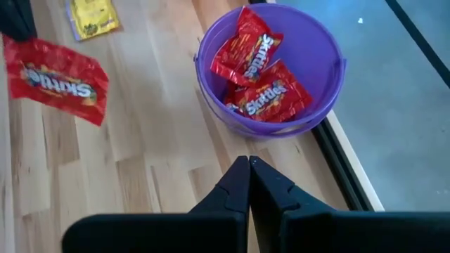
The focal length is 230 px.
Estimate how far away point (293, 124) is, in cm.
20.7
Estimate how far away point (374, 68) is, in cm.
135.7
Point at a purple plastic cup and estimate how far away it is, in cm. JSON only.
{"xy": [308, 51], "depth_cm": 26.8}
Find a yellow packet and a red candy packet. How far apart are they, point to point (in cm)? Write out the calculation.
Yellow packet: at (93, 15), depth ≈ 37.6 cm
Red candy packet: at (58, 77), depth ≈ 18.8 cm
Gap across the image ≈ 16.8 cm
Depth gap = 37.6 − 18.8 = 18.8 cm
Distance = √(gap across the image² + depth gap²) = √(16.8² + 18.8²) = 25.2 cm
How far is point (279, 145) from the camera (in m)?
0.32
